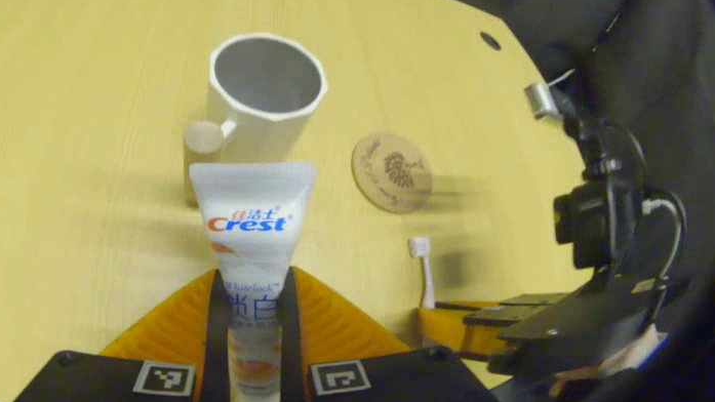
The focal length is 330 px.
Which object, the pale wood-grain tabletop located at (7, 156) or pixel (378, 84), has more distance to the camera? Pixel (378, 84).
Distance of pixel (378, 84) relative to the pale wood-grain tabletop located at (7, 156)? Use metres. About 0.460 m.
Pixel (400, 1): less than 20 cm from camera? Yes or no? No.
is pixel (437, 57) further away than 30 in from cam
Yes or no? No.
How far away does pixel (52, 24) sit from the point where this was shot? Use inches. About 8.9 in.
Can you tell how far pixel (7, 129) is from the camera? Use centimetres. About 17.7 cm.
